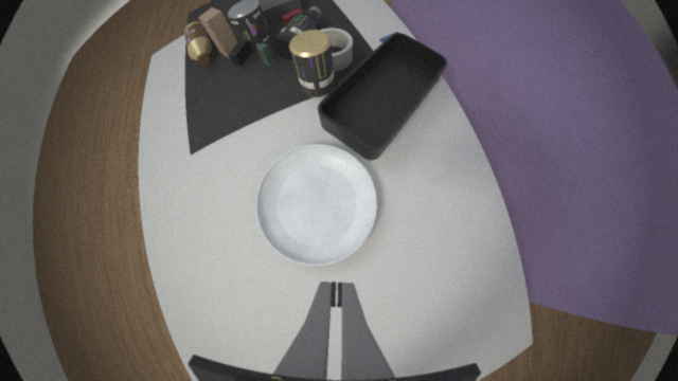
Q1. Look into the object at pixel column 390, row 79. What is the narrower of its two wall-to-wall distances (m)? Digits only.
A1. 0.12

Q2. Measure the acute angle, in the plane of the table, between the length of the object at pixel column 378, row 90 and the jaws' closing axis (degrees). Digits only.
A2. 53

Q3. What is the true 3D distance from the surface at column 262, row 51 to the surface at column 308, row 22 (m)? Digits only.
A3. 0.12

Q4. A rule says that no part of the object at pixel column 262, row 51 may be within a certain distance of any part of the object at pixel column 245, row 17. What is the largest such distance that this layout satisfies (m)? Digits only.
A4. 0.06

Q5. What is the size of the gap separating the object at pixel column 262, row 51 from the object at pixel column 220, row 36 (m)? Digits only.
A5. 0.10

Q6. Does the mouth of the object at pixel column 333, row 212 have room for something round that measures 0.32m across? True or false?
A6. False

